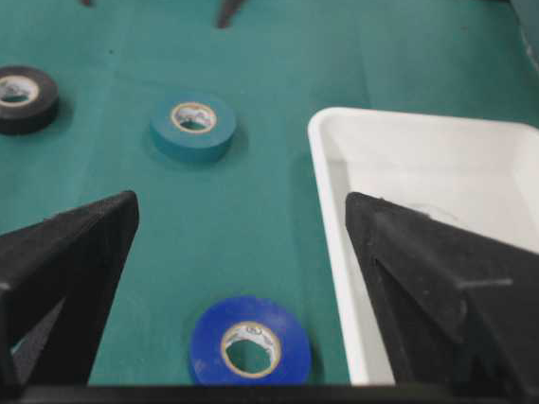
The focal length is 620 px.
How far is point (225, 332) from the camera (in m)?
0.365
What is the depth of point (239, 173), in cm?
48.1
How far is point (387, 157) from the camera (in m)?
0.517
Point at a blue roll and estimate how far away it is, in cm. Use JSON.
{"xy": [235, 319], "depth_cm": 37.2}
